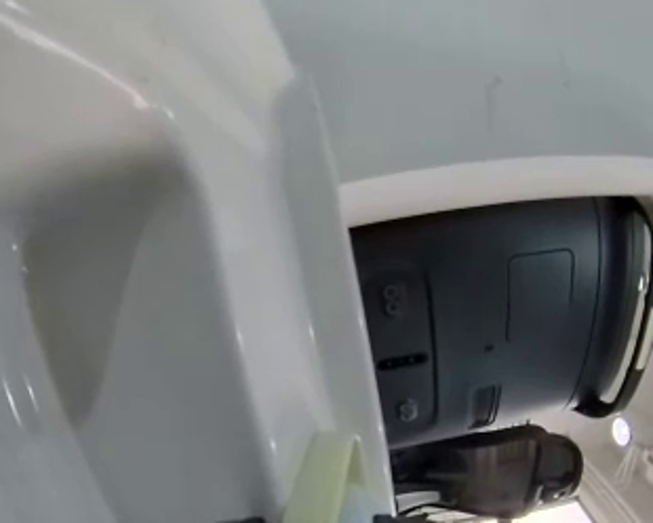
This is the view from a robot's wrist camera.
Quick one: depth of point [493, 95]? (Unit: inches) 7.5 in.
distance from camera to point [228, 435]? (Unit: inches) Its depth is about 3.1 in.
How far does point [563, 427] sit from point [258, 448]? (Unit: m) Around 6.930 m.
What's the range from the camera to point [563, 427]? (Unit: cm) Its depth is about 456.4 cm.
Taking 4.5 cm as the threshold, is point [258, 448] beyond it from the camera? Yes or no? Yes
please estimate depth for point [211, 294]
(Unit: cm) Approximately 8.3 cm.
